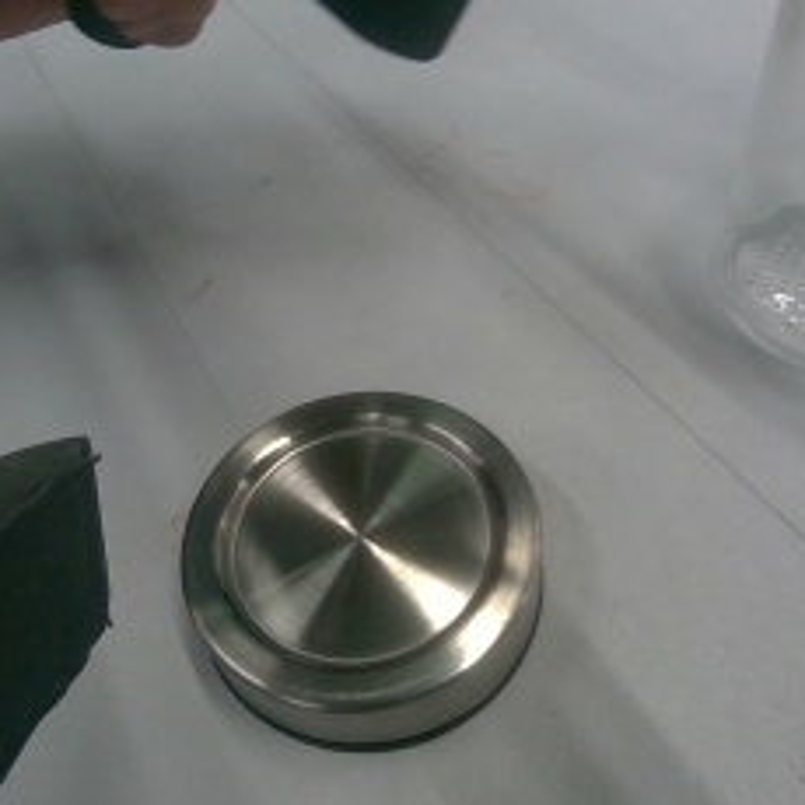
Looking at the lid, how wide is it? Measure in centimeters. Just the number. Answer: 6.9
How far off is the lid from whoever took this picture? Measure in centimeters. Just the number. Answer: 14.6
